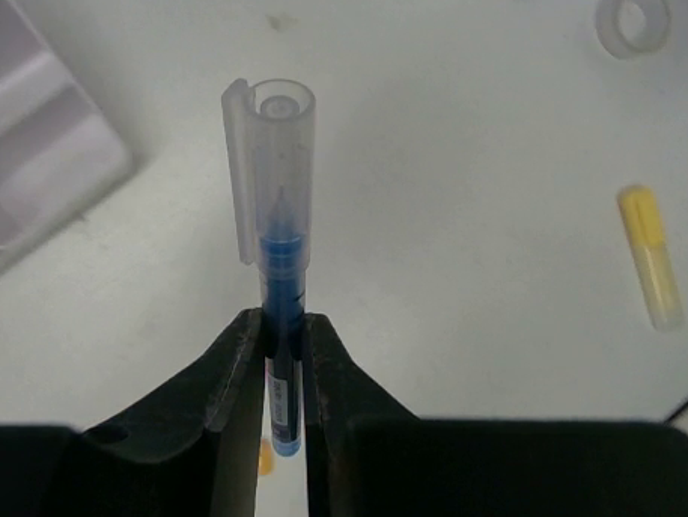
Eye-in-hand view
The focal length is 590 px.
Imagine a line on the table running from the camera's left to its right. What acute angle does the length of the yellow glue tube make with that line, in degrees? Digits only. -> 68
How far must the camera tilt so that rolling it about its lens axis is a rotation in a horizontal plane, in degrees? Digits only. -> 13
